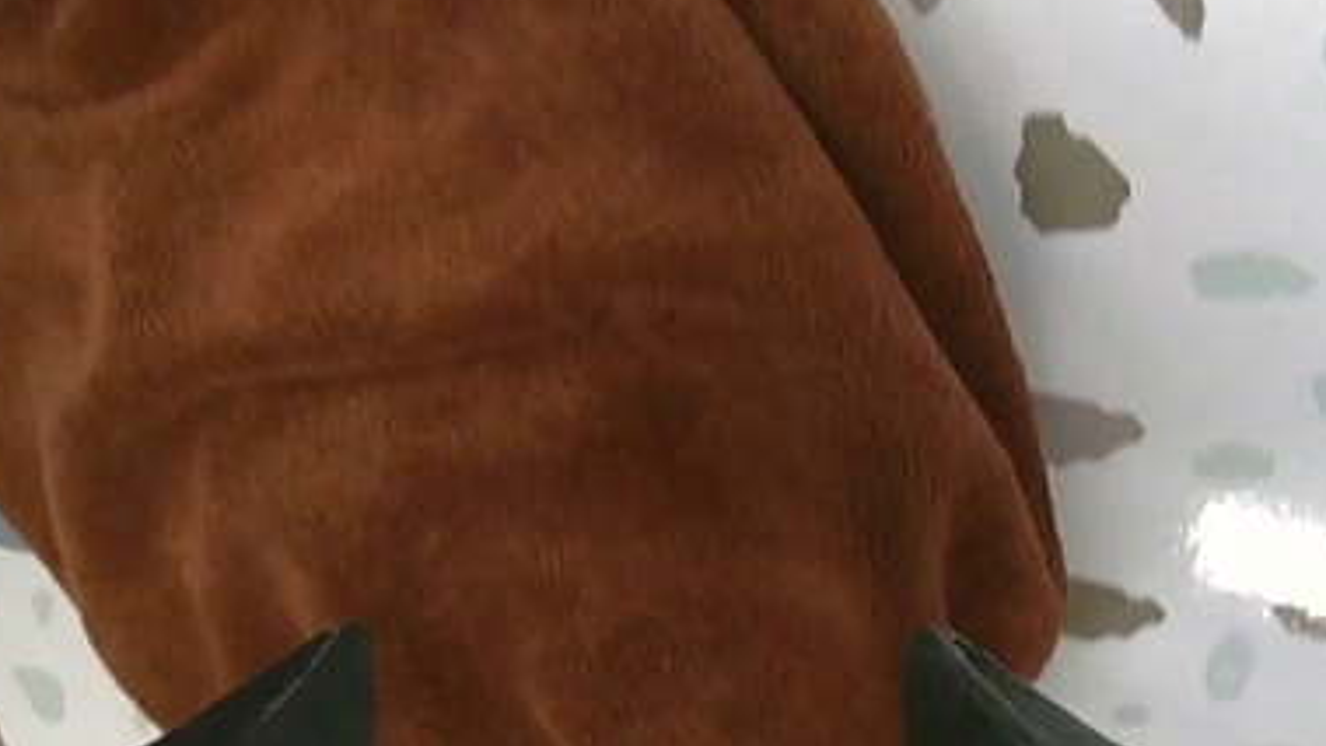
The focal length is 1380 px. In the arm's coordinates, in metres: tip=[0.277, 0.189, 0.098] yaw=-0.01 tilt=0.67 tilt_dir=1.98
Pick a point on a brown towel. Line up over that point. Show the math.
Brown towel: at (288, 75)
Going straight down, the gripper lands at: (766, 507)
Gap right in the picture ≈ -0.080 m
Gap up in the picture ≈ 0.063 m
Picture right, in the arm's axes = (cos(yaw), sin(yaw)) = (cos(-0.01), sin(-0.01)) = (1.000, -0.010)
Picture up, in the arm's axes = (-sin(yaw), cos(yaw)) = (0.010, 1.000)
Move = gap right × picture right + gap up × picture up = -0.080 × (1.000, -0.010) + 0.063 × (0.010, 1.000) = (-0.079, 0.064) m
New position = tip + move = (0.277, 0.189) + (-0.079, 0.064) = (0.198, 0.253) m
Length of the move = √((-0.079)² + 0.064²) = 0.102 m
Lined up to begin with (within 0.02 m)? 0.102 ≥ 0.02, so no
